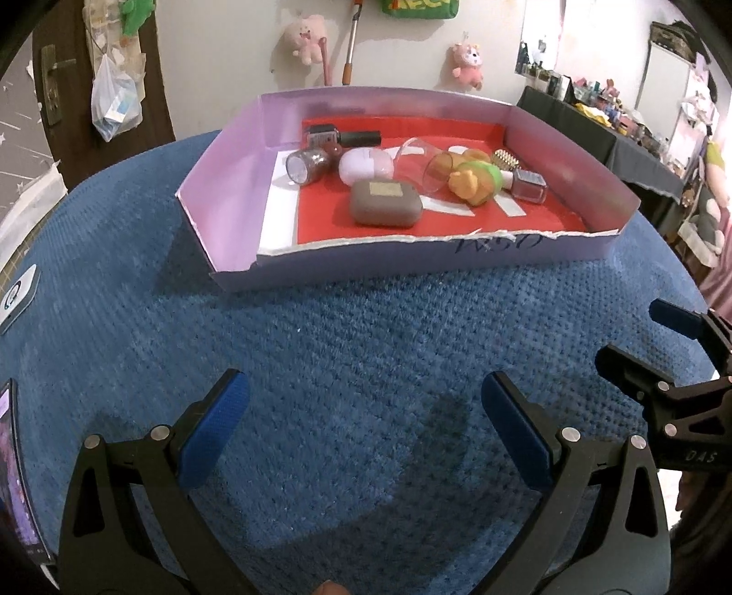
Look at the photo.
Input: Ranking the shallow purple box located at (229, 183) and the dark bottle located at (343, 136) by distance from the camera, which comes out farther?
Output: dark bottle
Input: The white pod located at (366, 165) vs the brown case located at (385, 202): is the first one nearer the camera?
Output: Nope
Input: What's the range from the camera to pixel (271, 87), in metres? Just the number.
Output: 0.991
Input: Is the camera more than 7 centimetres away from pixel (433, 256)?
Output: Yep
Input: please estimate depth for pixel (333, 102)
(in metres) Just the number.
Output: 0.259
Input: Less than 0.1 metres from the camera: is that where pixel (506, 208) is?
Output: Nope
